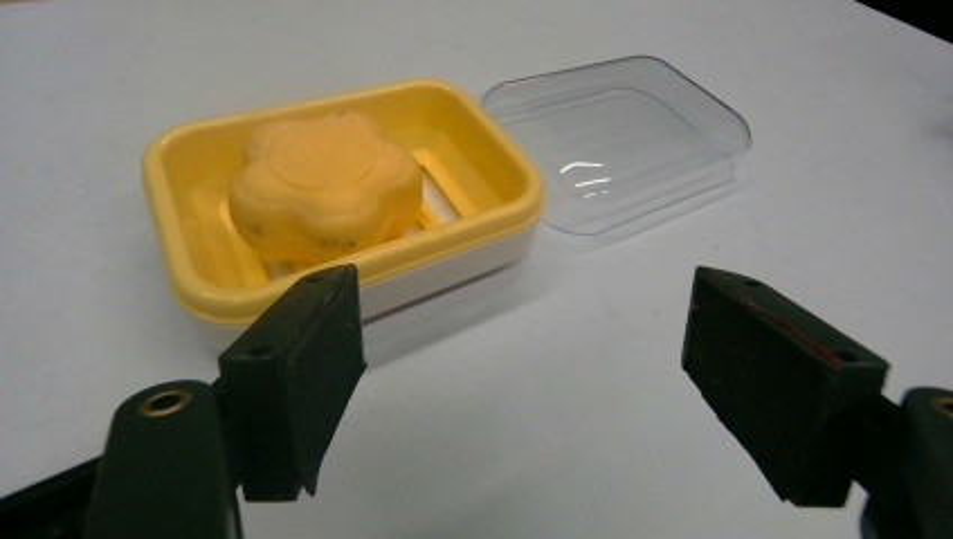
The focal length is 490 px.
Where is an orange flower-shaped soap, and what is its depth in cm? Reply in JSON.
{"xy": [324, 189], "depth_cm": 15.3}
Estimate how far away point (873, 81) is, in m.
0.358
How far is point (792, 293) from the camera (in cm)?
21.4
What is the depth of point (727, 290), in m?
0.084
